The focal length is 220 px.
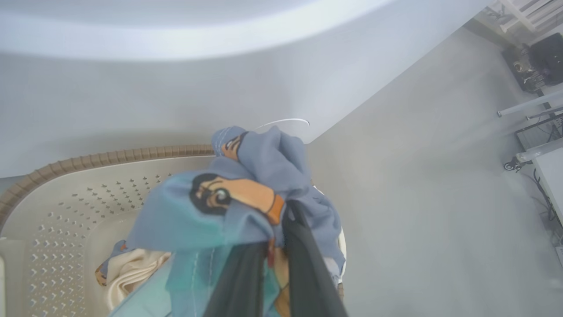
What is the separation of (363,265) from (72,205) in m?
0.458

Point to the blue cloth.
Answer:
(263, 163)

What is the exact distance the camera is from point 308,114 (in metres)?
0.300

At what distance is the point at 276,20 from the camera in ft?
0.518

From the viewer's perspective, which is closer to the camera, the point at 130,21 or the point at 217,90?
the point at 130,21

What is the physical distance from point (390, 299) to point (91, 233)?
0.511 m

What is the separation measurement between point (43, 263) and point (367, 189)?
530mm

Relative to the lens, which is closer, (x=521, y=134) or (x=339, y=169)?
(x=339, y=169)

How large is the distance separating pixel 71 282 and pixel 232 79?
0.259 meters

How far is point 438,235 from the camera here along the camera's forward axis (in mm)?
550

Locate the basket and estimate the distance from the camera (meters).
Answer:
(88, 163), 0.187 meters

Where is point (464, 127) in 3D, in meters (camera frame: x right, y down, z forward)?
(0.725, -0.169, 0.834)

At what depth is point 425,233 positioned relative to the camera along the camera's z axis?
536 mm

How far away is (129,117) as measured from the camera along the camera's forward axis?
19.1 centimetres

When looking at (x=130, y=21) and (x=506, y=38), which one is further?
(x=506, y=38)

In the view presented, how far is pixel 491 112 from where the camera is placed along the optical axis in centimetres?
102.6

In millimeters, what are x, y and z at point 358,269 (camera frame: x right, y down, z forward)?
(152, 193, 421)

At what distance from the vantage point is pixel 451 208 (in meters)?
0.615

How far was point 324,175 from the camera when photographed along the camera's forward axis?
0.470 meters
